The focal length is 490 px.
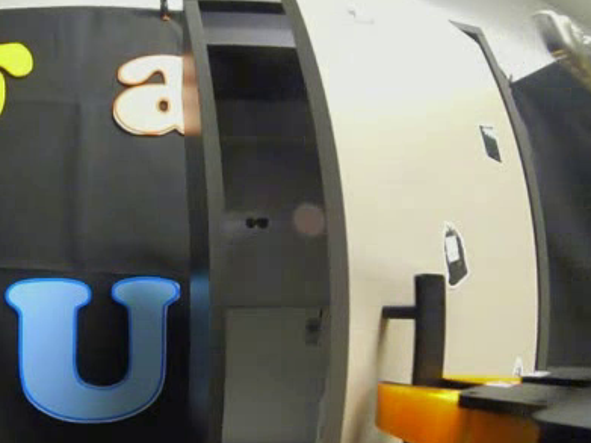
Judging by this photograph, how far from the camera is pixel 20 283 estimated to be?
0.74 metres

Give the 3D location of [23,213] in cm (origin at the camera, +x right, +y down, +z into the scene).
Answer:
(-49.0, -2.6, 78.2)

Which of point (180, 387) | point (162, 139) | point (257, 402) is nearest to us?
point (257, 402)

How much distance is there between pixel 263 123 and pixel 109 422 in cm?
65.2

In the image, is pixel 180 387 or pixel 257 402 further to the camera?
pixel 180 387

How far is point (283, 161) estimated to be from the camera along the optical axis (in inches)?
31.43

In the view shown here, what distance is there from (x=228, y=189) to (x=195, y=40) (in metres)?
0.31

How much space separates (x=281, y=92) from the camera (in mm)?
764

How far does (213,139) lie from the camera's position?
17.92 inches

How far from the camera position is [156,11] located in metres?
1.04

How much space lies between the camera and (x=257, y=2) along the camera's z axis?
1.760 feet

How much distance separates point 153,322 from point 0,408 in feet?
1.10

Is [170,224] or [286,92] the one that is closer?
[286,92]

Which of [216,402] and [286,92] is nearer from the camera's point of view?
[216,402]

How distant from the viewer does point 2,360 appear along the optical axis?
696 millimetres

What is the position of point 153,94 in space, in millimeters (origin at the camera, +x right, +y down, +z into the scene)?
(-272, -305, 957)

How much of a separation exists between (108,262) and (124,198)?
143 millimetres

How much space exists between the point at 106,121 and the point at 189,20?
48.6 centimetres

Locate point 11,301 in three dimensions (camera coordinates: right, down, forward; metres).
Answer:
(-0.495, 0.157, 0.730)

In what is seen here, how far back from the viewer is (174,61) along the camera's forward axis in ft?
3.29

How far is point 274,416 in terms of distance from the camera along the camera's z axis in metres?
0.69

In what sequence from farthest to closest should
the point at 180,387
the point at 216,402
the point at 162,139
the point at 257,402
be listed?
the point at 162,139 → the point at 180,387 → the point at 257,402 → the point at 216,402

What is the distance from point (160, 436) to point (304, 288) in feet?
1.32
